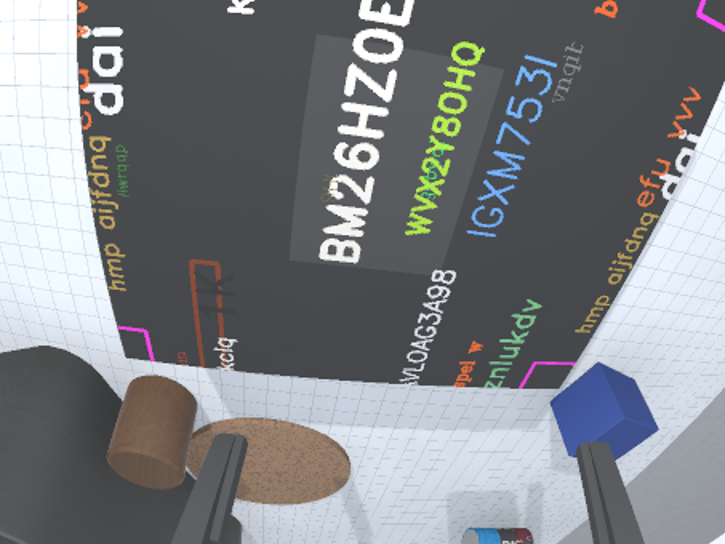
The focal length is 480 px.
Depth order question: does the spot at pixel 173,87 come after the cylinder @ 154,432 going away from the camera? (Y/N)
N
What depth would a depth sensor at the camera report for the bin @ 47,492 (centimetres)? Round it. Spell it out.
Fourteen centimetres
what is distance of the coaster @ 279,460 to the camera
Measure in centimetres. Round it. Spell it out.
Twenty-three centimetres
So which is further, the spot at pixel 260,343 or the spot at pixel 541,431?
The spot at pixel 541,431
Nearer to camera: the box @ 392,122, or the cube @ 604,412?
The box
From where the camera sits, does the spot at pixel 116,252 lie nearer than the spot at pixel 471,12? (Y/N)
N
